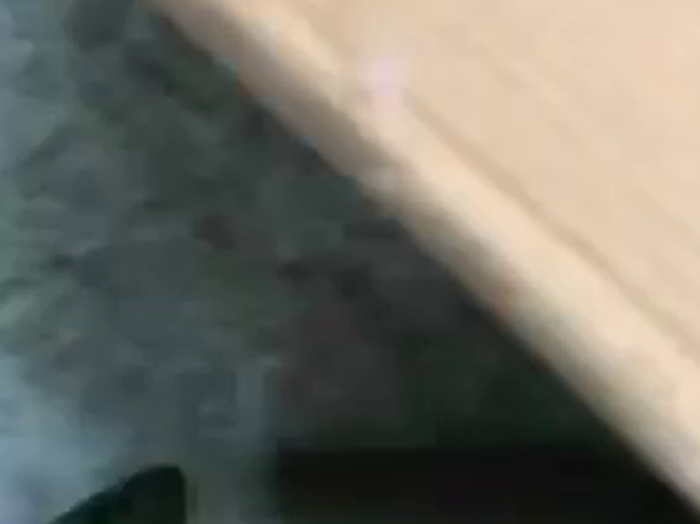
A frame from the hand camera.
(1) distance camera the dark bar @ (441, 488)
I need it in inches. Leave out the unit.
Solution: 4.7
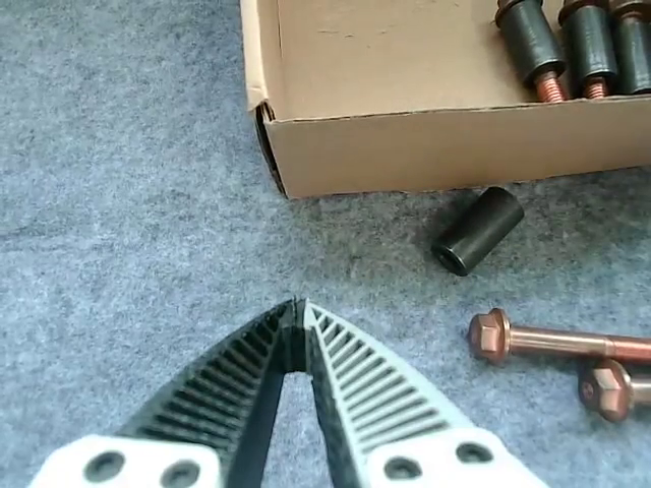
(2) distance camera the surface at (45, 301)
I need it in inches. Leave out the unit.
Solution: 7.2
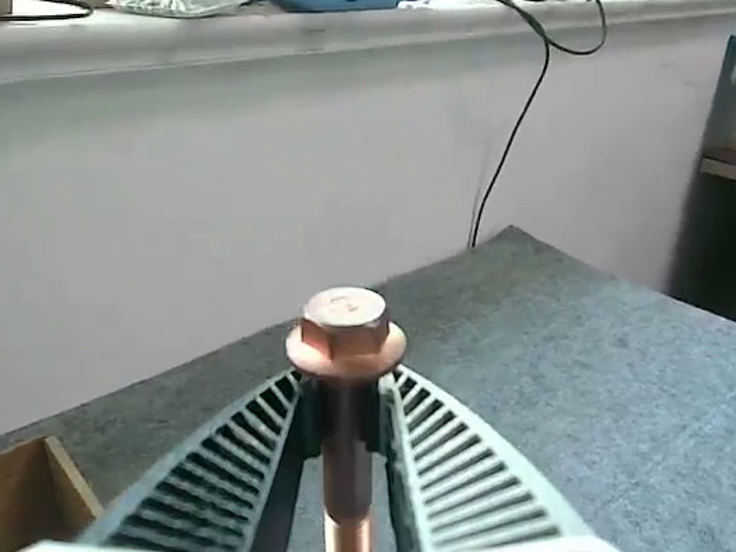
(3) distance camera the copper bolt @ (345, 406)
I need it in inches. Leave out the unit.
Solution: 4.3
